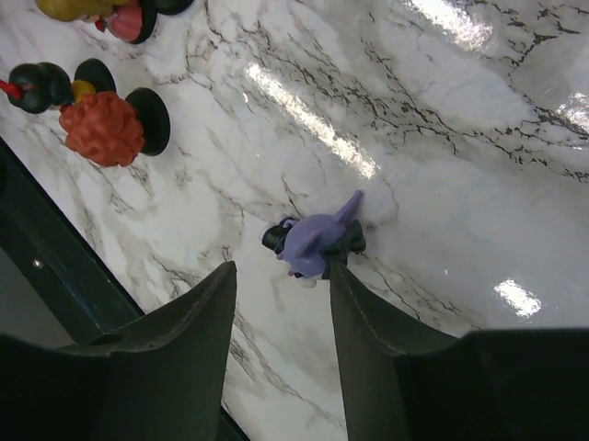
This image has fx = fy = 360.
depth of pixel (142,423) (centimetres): 6.3
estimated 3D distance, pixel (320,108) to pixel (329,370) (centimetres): 16.3
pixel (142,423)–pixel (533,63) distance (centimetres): 17.4
